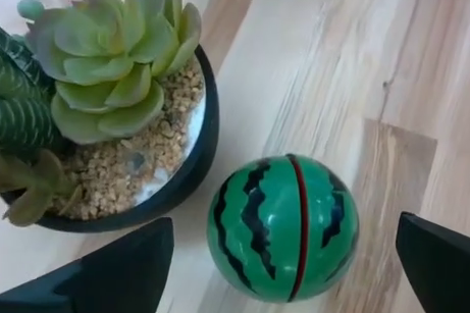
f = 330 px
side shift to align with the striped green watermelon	right: 0.1 cm
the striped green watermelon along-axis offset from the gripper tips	0.6 cm
